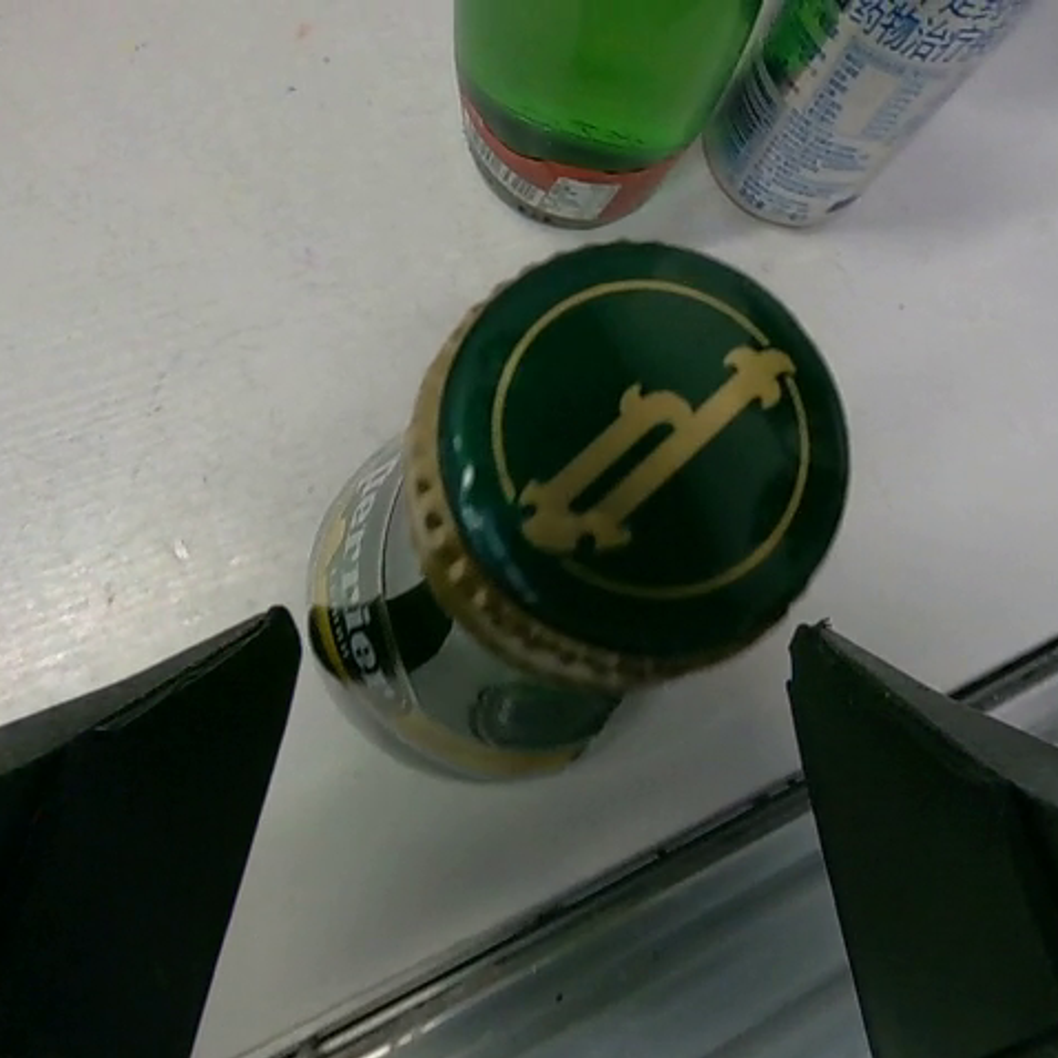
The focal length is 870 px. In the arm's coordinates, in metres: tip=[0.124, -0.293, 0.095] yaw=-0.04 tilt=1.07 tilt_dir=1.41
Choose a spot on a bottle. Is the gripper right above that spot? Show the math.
Bottle: pixel (585, 94)
Going straight down, the gripper lands at: (483, 656)
Offset right in the picture ≈ 0.011 m
Offset up in the picture ≈ 0.120 m
Picture right, in the arm's axes = (cos(yaw), sin(yaw)) = (cos(-0.04), sin(-0.04)) = (0.999, -0.040)
Picture up, in the arm's axes = (-sin(yaw), cos(yaw)) = (0.040, 0.999)
Move = offset right · picture right + offset up · picture up = 0.011 · (0.999, -0.040) + 0.120 · (0.040, 0.999) = (0.016, 0.119) m
Target = tip + move = (0.124, -0.293) + (0.016, 0.119) = (0.140, -0.174) m
Length of the move = √(0.016² + 0.119²) = 0.120 m
Lined up (within 0.02 m)? 0.120 ≥ 0.02, so no
